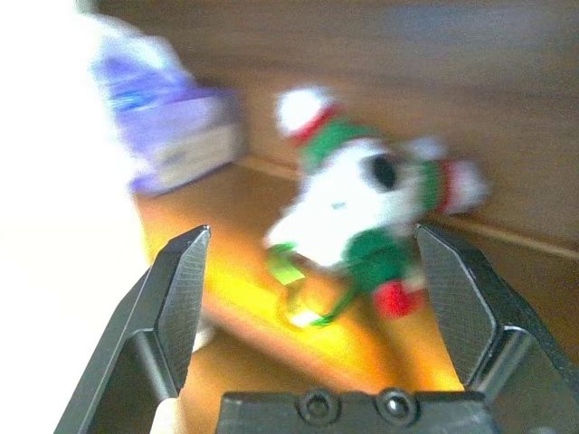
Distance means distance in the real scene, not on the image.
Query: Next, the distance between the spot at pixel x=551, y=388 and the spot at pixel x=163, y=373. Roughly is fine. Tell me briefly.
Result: Best guess: 76 millimeters.
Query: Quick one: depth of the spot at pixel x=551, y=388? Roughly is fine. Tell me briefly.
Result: The depth is 65 millimeters.
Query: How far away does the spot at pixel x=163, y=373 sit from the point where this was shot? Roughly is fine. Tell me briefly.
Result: Estimated at 77 millimeters.
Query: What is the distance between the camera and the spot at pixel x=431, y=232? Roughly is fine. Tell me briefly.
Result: Approximately 107 millimeters.
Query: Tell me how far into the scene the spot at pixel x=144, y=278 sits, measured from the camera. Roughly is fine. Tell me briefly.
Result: 84 millimeters, roughly.
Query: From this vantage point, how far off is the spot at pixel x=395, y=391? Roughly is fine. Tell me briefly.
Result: Depth: 65 millimeters.
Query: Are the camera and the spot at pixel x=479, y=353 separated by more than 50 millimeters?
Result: Yes.
